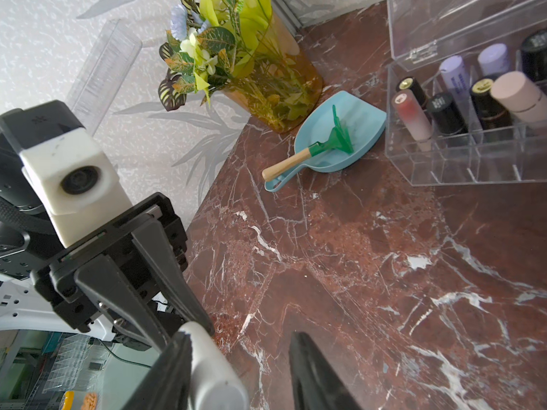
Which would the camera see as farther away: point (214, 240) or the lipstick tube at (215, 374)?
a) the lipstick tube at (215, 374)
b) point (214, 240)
b
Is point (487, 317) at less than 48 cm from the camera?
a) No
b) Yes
b
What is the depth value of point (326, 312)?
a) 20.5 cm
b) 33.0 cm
b
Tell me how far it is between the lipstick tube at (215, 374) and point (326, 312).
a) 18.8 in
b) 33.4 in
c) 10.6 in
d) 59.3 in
c
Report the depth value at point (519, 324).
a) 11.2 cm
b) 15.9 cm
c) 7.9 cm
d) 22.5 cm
d
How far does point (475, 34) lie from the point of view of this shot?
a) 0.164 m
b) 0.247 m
b
